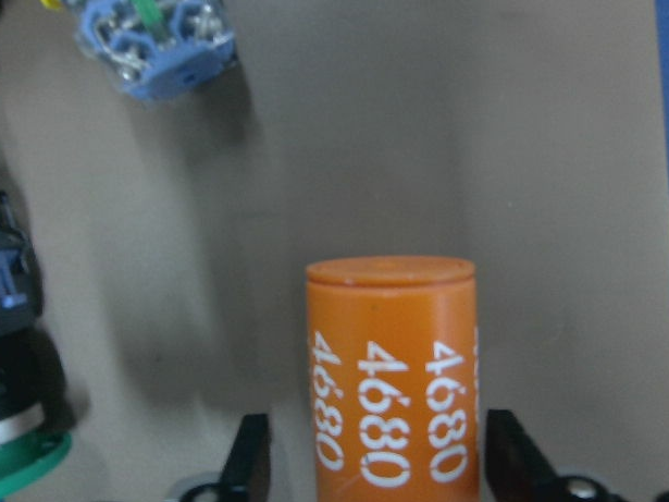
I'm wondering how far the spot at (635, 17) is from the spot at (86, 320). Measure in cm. 20.0 centimeters
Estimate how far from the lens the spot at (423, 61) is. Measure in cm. 15.8 centimeters
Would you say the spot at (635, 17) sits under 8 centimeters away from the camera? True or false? false
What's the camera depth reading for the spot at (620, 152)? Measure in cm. 16.8 centimeters
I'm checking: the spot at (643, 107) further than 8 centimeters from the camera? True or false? true
